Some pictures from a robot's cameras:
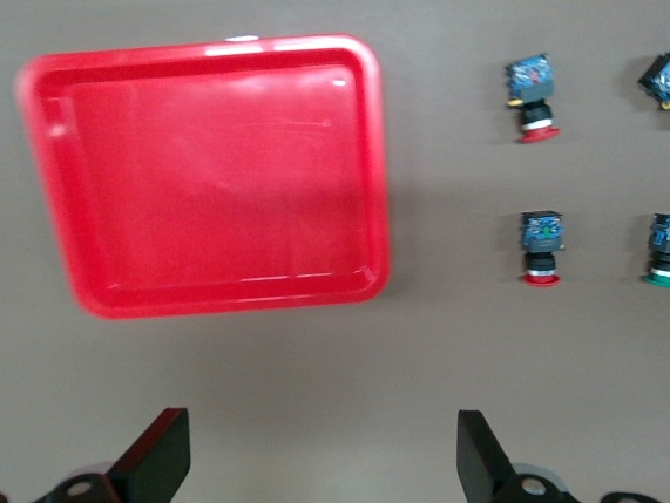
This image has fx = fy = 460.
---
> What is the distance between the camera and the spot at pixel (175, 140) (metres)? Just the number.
0.466
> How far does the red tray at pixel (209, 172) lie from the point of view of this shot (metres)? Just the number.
0.475
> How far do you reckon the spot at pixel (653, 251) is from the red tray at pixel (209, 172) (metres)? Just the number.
0.494
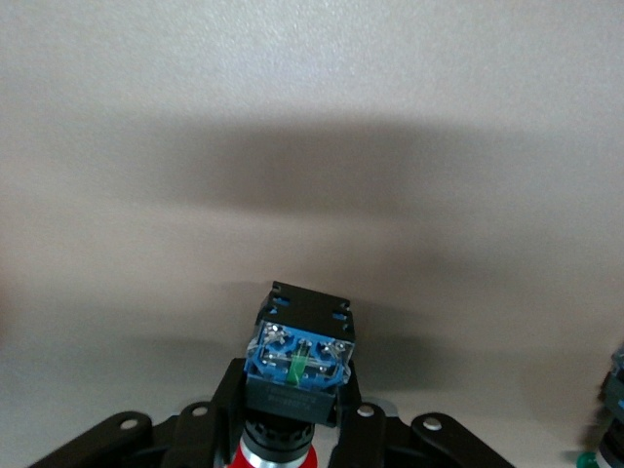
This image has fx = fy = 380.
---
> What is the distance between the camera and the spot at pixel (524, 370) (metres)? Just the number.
0.169
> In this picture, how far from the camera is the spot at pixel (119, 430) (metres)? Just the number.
0.104
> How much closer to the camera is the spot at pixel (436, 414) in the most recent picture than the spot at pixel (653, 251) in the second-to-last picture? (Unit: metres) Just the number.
0.382
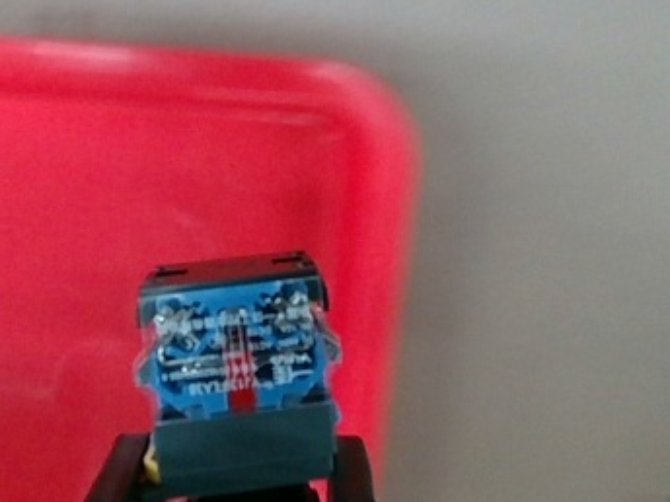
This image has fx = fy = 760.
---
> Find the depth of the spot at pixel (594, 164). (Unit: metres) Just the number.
0.309
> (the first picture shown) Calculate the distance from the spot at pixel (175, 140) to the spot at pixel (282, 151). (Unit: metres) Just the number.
0.108
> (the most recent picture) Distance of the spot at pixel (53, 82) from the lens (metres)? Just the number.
0.271
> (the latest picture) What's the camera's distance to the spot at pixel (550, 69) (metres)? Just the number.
0.294
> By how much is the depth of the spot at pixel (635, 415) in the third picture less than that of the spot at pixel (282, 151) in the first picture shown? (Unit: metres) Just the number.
0.114
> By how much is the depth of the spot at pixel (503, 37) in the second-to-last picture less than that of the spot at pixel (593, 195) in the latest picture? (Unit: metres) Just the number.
0.193
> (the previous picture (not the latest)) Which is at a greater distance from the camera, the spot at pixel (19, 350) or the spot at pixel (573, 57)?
spot at pixel (19, 350)
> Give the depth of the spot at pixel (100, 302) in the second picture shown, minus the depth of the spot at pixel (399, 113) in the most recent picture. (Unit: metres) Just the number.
-0.121
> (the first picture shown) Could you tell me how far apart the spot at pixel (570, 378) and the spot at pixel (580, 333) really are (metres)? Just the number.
0.061
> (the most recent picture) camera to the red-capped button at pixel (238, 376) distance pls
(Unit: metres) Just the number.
0.140
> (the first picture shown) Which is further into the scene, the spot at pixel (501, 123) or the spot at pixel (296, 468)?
spot at pixel (296, 468)
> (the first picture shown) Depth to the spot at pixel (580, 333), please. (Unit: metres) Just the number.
0.526
